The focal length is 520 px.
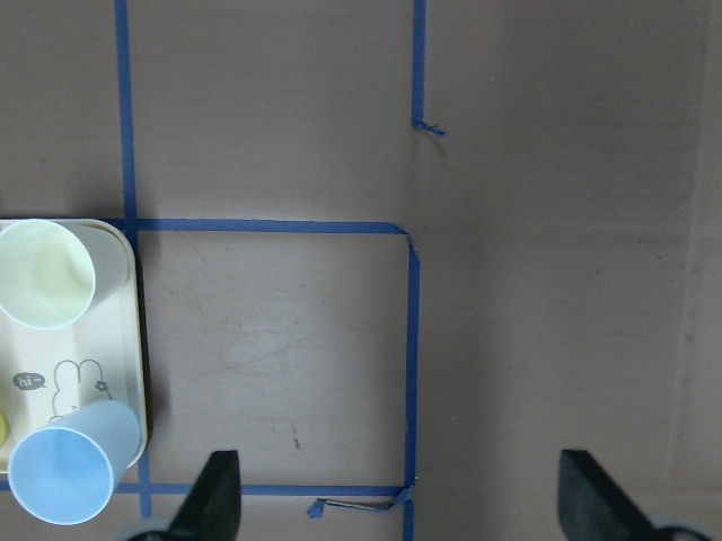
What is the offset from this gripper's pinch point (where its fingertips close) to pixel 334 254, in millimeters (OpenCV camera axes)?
(-38, -73, 288)

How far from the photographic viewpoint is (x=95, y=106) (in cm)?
42.9

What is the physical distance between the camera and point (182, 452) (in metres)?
0.47

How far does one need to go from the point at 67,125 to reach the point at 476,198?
0.35m

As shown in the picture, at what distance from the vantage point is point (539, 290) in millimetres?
454

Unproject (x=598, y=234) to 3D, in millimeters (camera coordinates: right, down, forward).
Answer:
(201, -32, 448)

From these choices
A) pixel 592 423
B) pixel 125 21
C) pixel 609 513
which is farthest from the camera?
pixel 592 423

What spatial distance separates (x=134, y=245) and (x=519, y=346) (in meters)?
0.34

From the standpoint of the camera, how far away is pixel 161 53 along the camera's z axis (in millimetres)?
424

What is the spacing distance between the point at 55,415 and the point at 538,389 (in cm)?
43.2

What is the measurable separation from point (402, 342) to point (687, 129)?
300 mm

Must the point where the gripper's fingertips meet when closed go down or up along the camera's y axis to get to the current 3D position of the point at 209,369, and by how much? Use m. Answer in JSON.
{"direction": "down", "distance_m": 0.028}

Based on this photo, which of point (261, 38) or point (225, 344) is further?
point (225, 344)

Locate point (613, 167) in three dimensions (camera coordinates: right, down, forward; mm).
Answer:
(210, -89, 441)

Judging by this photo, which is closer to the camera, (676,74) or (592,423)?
(676,74)

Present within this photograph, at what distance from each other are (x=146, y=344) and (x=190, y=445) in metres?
0.10

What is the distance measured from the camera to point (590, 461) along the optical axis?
5.35 inches

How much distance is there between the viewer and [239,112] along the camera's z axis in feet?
1.42

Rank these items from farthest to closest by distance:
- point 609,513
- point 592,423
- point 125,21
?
1. point 592,423
2. point 125,21
3. point 609,513

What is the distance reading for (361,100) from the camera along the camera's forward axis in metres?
0.43

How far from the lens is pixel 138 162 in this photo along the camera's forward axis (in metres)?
0.44

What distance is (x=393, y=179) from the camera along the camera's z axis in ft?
1.44

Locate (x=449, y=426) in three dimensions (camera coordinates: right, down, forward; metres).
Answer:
(0.077, 0.138, 0.470)

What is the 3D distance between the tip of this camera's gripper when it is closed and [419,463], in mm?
337

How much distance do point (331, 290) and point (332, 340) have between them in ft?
0.15

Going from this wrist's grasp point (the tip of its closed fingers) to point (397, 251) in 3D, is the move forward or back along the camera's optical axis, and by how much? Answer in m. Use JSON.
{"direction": "forward", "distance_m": 0.288}
